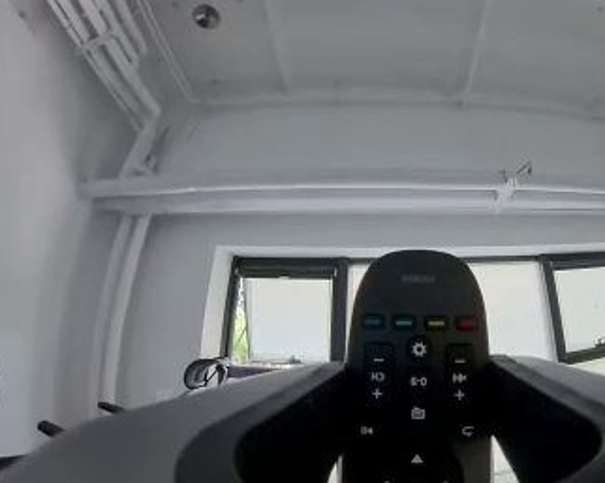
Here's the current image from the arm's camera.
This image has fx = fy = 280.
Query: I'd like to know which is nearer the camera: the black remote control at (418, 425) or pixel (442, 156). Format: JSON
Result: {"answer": "black remote control at (418, 425)"}
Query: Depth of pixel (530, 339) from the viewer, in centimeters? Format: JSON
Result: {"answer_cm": 163.7}
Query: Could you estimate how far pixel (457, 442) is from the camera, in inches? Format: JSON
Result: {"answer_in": 3.2}
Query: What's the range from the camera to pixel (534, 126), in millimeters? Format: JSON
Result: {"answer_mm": 1751}
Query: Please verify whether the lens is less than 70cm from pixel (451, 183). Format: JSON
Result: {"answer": false}
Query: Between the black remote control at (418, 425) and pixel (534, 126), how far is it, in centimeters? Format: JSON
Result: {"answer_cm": 273.1}
